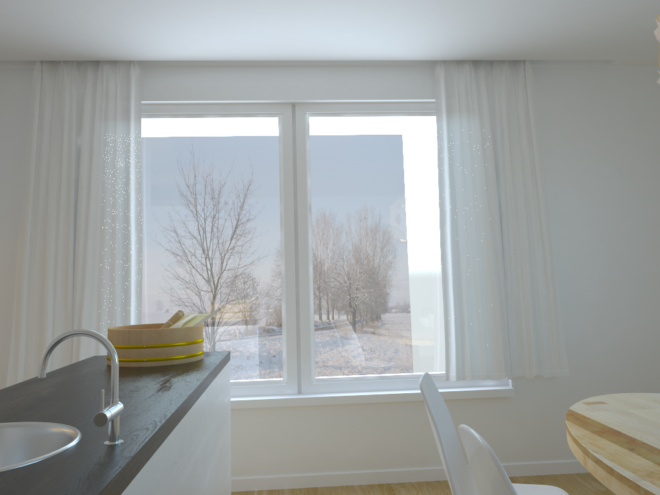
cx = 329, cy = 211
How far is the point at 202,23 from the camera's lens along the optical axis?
126 inches

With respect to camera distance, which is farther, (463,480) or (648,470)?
(463,480)

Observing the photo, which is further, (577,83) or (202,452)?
(577,83)

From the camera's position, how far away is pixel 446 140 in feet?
12.4

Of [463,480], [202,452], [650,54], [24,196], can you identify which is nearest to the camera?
[202,452]

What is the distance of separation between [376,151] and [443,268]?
0.91 meters

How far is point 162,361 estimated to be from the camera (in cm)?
216

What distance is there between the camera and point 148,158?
3797mm

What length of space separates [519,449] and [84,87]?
3618mm

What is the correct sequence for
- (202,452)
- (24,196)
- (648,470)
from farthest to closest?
(24,196) > (202,452) > (648,470)

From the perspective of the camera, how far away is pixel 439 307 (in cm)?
380

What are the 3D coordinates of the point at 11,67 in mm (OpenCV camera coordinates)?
(-2073, -935, 3718)

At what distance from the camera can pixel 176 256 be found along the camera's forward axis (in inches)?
147

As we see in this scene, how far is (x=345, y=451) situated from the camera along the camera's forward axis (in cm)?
355

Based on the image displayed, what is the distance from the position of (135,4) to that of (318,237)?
5.82 ft

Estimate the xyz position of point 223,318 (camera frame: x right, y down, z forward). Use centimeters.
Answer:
(-69, 69, 370)

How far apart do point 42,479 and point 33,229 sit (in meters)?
3.02

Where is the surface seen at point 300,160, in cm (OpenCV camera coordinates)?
(-20, -34, 383)

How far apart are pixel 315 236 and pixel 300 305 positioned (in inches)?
18.3

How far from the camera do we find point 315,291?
12.3 ft

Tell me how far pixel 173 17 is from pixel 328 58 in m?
1.06

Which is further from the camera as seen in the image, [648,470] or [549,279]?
[549,279]

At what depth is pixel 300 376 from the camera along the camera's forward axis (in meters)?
3.70
